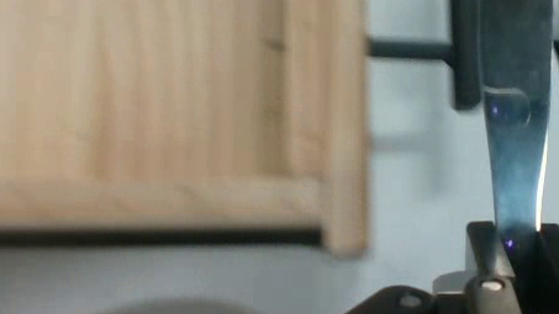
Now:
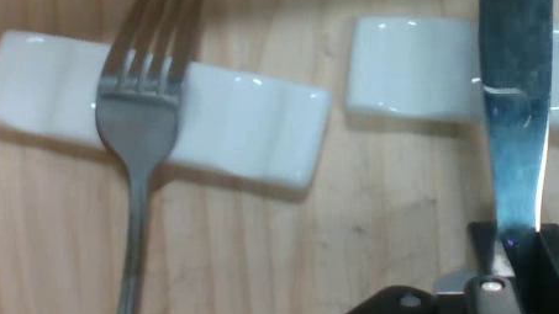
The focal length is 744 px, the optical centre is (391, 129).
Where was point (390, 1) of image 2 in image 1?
out of view
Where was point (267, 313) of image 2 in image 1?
out of view
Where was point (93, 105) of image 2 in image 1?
out of view
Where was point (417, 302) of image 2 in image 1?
on the gripper
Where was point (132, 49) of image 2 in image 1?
out of view
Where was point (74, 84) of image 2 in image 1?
out of view
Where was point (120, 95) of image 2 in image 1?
out of view
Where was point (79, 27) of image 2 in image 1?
out of view
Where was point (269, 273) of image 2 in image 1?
out of view
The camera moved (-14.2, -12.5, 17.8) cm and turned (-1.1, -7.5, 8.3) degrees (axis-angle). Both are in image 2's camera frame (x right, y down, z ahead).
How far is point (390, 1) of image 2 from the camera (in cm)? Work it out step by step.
Match in image 1: out of view, so can't triangulate
Depth by eye ≈ 24.8 cm
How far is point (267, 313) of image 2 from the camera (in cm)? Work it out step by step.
Match in image 1: out of view, so can't triangulate
Depth by eye ≈ 23.4 cm
